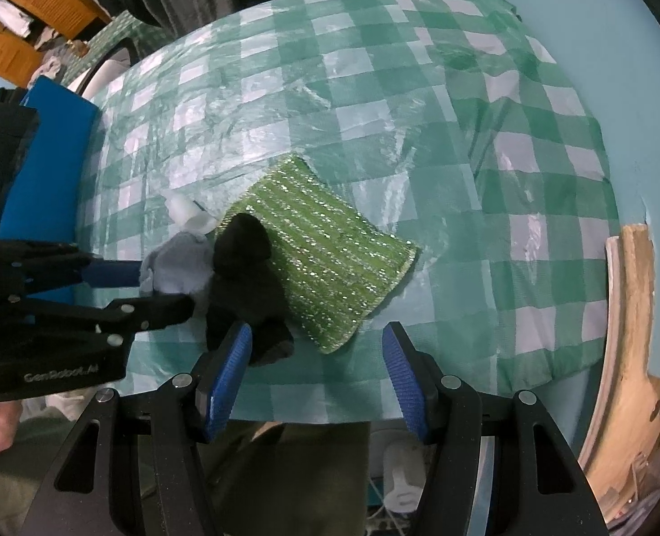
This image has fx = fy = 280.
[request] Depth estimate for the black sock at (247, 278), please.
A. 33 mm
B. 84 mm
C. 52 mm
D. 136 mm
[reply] D.
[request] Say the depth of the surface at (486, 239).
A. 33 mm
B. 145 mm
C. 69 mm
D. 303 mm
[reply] B.
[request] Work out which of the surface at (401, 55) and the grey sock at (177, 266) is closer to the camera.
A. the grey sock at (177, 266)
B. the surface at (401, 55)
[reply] A.
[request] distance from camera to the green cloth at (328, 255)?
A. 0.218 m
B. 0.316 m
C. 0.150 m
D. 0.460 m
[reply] C.
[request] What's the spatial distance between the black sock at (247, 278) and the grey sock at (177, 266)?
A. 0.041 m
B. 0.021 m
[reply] A.
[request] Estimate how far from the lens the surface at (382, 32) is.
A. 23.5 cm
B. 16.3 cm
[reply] B.
